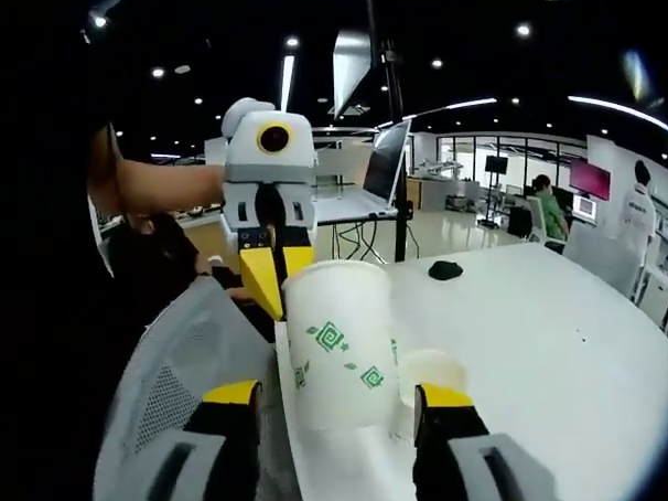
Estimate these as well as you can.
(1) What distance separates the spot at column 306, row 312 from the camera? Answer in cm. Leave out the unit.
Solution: 11.3
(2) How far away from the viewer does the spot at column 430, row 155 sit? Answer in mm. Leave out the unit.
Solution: 5351
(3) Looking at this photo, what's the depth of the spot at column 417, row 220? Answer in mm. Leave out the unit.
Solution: 4144
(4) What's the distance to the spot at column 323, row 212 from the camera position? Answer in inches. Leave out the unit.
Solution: 25.4
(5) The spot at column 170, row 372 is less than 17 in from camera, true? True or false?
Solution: True.
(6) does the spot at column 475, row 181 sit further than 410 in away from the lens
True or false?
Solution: False.
